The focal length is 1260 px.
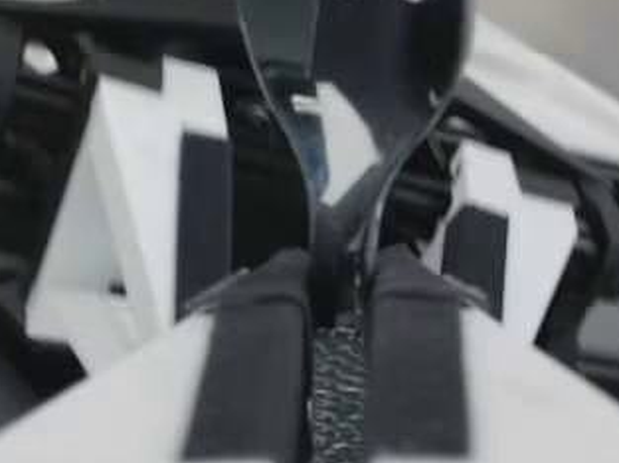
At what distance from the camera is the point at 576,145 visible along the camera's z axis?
80.0 centimetres

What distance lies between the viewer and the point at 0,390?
55.4 centimetres

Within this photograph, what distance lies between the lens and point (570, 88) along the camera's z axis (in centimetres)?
83.1

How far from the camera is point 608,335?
2.265 feet
